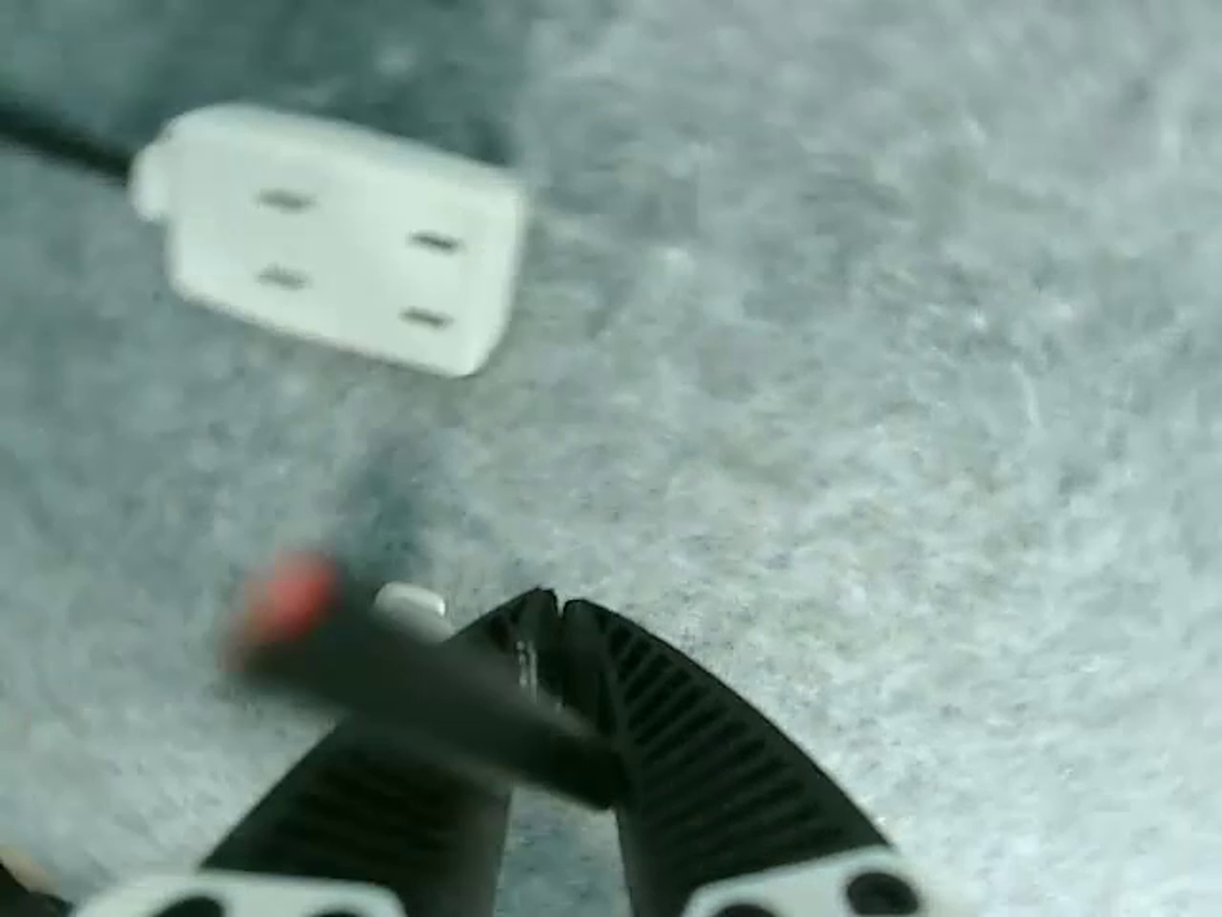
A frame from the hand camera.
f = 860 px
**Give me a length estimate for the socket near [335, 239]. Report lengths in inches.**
~2.3 inches

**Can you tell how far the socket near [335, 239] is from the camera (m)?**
~0.125 metres

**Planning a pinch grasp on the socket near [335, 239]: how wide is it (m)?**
~0.033 metres

